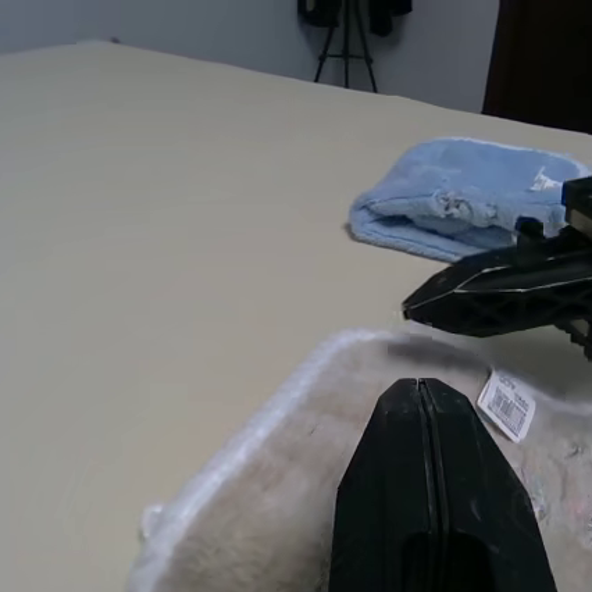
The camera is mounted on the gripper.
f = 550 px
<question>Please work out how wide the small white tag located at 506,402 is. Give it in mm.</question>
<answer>28 mm.</answer>
